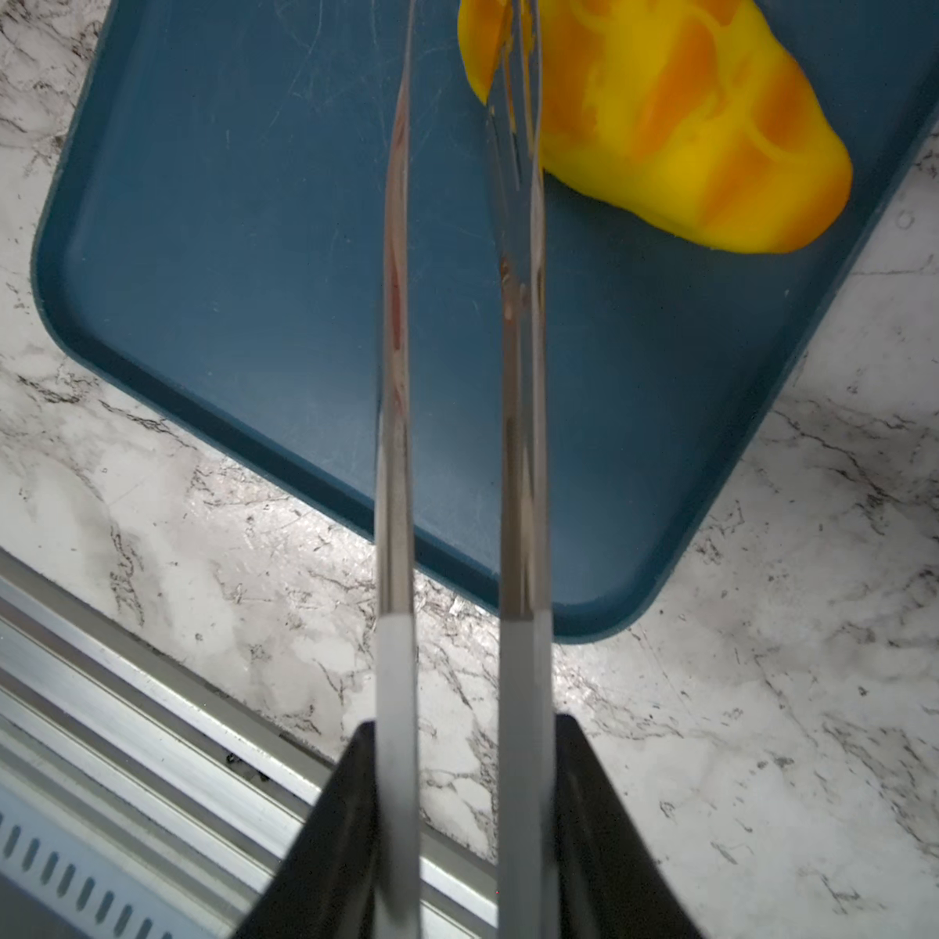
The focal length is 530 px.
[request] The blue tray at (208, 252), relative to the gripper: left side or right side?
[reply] Going by the photo, left.
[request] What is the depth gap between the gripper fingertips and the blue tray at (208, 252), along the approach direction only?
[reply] Looks like 155mm.
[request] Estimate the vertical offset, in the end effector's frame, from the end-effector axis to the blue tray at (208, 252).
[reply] The gripper should go 62mm up.
